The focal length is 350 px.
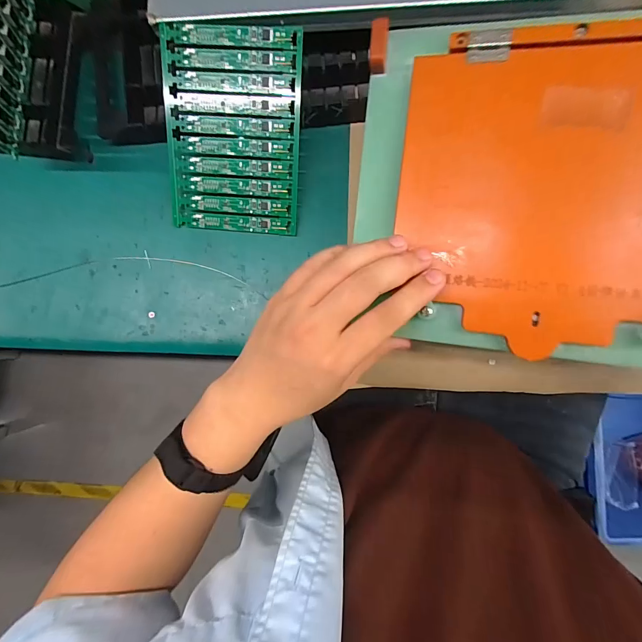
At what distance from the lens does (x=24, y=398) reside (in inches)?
47.68

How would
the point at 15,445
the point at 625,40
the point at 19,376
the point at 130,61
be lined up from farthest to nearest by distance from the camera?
the point at 15,445 > the point at 19,376 > the point at 130,61 > the point at 625,40

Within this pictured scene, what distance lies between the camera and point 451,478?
0.296m

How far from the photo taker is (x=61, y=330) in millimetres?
364

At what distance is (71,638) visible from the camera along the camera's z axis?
0.748ft

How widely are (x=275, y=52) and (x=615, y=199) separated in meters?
0.275

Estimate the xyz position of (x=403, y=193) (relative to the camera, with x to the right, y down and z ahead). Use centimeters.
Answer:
(5.8, -9.0, 25.1)

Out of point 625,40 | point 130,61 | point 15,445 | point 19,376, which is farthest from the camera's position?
point 15,445

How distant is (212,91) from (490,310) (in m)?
0.292

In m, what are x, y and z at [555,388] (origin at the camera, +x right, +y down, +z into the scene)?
(0.232, 0.067, 0.351)

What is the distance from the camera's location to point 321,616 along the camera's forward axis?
0.607 feet

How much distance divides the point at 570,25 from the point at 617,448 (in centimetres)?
103.7

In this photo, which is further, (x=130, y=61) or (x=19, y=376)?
(x=19, y=376)

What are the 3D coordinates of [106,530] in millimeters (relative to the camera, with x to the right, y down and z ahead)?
(-176, 171, 290)

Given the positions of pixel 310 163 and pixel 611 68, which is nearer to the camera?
pixel 611 68

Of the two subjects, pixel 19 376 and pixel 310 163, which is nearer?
pixel 310 163

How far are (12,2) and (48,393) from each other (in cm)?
132.6

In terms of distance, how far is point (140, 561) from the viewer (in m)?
0.281

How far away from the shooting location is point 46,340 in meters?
0.364

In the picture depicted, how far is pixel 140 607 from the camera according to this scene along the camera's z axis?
26.2 cm

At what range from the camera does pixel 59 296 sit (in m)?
0.359

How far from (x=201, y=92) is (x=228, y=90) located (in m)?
0.024

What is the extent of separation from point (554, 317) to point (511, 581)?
0.549ft
